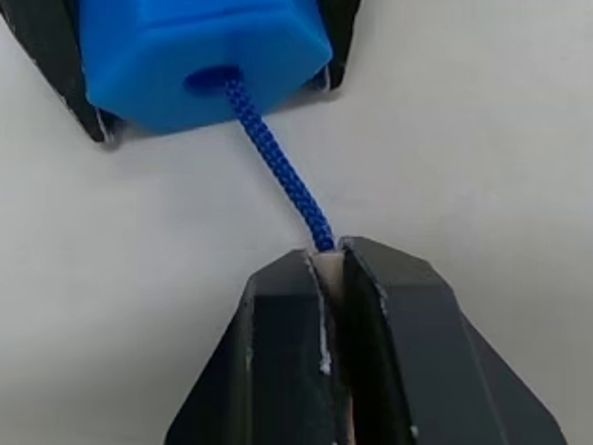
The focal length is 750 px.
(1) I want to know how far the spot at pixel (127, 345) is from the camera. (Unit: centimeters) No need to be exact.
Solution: 10 centimeters
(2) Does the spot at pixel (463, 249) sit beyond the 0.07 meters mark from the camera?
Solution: Yes
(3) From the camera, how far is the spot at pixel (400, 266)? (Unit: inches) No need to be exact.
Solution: 4 inches
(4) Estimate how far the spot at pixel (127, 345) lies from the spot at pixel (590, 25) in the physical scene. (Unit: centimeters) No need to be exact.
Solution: 8 centimeters
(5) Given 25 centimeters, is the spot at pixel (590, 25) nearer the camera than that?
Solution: Yes
